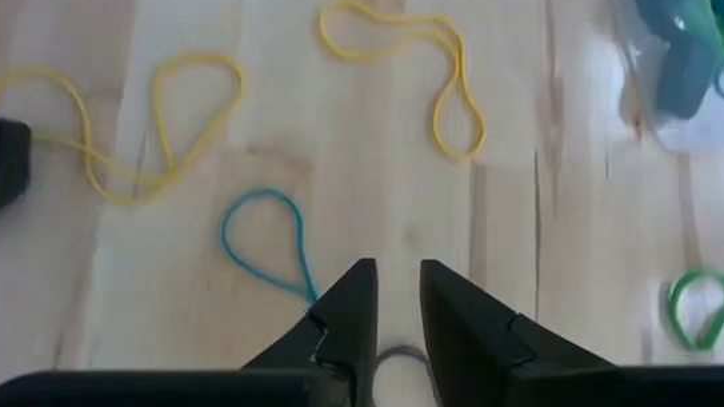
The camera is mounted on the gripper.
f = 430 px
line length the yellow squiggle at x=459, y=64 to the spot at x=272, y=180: 13 cm
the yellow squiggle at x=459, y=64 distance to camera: 25 cm
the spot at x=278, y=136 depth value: 21 cm
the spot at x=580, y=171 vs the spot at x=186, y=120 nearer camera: The spot at x=186, y=120
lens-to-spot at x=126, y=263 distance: 18 cm
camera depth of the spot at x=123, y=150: 19 cm
